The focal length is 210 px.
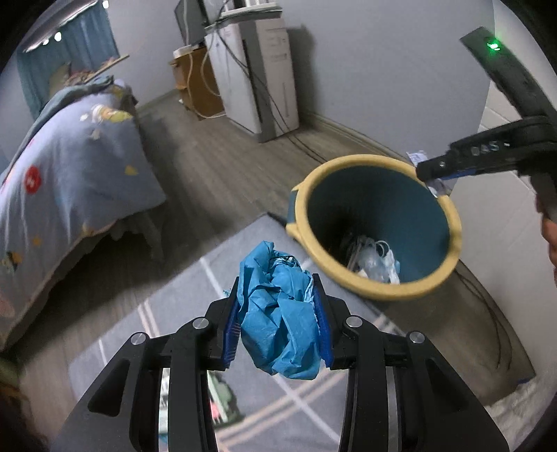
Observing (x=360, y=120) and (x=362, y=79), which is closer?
(x=362, y=79)

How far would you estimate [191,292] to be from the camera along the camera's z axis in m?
0.274

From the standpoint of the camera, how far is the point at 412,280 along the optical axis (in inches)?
15.86

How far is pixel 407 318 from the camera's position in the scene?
1.313ft

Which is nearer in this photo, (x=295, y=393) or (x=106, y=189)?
(x=295, y=393)

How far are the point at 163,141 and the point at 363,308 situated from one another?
4.701 ft

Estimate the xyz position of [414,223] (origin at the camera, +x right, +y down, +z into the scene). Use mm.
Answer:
(268, -13, 362)

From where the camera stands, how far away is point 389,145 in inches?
25.79

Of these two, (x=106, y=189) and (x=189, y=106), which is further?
(x=189, y=106)

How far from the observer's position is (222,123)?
114.5cm

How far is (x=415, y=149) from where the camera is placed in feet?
1.867

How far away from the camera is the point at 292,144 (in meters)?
0.879

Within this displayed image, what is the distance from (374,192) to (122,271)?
0.792 m

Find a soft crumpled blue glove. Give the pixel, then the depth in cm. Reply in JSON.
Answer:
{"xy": [278, 313], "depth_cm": 9.3}

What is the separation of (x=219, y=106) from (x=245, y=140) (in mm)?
550

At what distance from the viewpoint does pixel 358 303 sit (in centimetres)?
23.1

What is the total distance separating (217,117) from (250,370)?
141.1 cm

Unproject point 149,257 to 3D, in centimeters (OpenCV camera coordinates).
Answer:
(-42.8, 9.2, 61.3)
